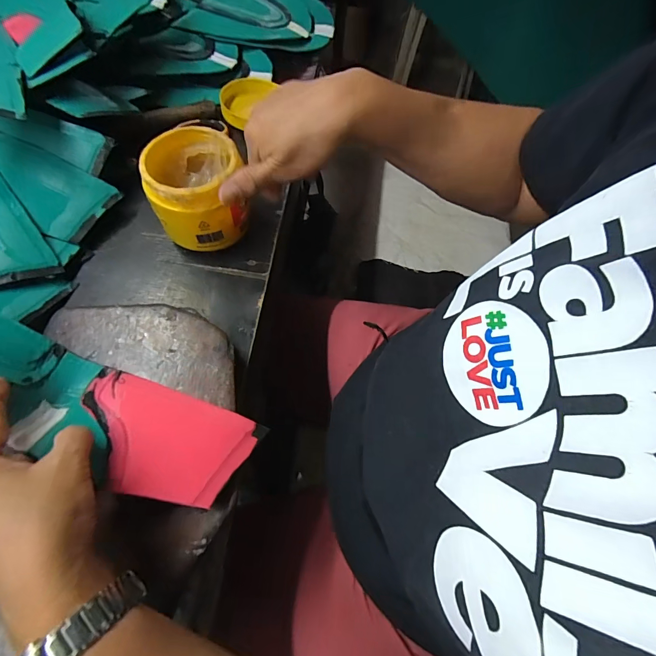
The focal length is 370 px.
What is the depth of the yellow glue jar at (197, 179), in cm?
37.3
